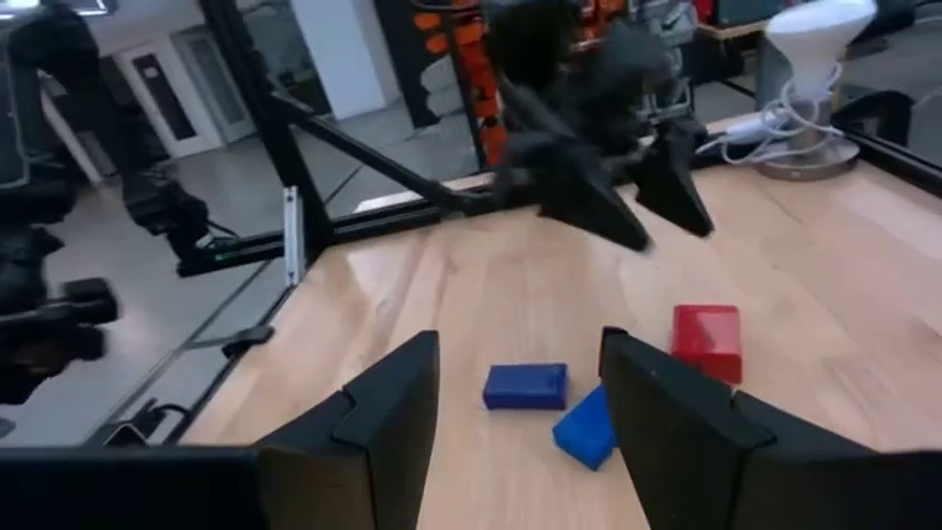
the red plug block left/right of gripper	right
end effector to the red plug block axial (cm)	19.3
